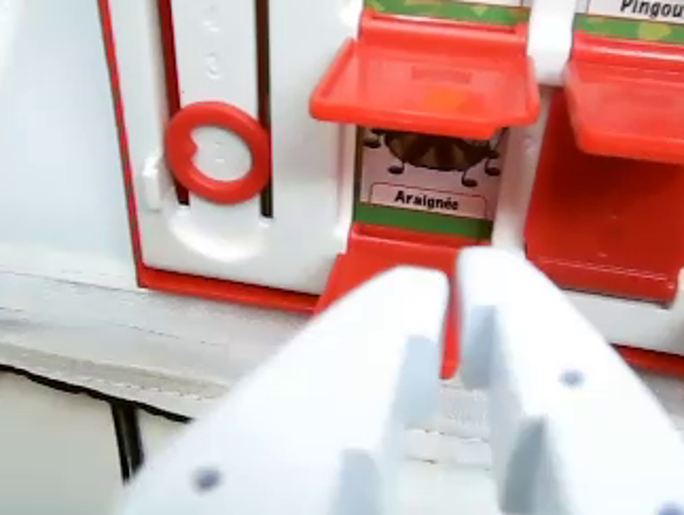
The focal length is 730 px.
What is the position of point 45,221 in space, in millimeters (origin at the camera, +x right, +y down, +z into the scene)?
(-65, -8, 165)

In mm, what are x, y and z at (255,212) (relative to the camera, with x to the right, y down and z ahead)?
(-16, -8, 137)

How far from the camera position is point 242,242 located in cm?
14.1

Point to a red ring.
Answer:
(217, 151)

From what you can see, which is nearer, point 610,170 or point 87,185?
point 610,170

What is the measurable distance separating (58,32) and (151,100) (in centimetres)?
6.7

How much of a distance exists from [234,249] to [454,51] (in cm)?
5.9

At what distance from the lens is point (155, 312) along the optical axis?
157 millimetres

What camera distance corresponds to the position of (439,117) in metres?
0.087

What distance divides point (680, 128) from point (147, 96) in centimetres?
8.5

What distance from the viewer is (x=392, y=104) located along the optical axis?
0.089 meters

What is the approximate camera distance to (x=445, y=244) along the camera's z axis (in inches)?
5.39

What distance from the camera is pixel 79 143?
168 millimetres

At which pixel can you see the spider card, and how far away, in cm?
(424,176), 13.1 cm

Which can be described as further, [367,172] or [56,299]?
[56,299]

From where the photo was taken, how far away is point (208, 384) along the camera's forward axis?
0.509 feet

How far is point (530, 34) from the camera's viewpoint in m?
0.107

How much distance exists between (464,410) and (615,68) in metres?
0.073

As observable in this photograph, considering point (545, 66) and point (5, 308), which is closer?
point (545, 66)
